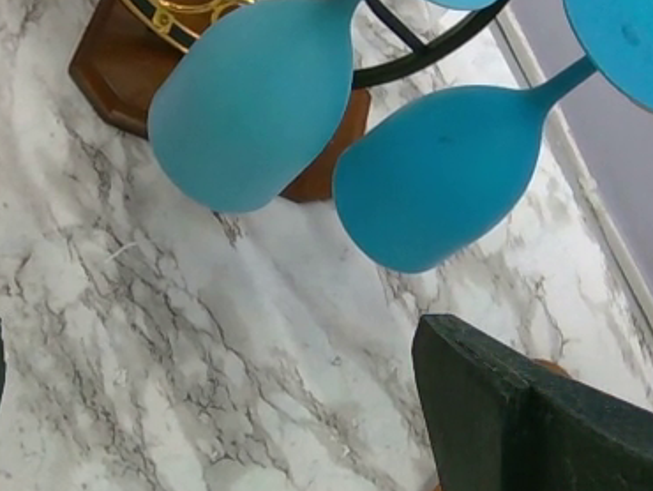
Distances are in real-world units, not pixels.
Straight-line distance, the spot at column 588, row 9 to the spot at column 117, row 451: 320 millimetres.
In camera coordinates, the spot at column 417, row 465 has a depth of 473 millimetres.
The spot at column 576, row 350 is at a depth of 574 millimetres.
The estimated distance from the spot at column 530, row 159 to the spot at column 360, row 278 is 191 millimetres.
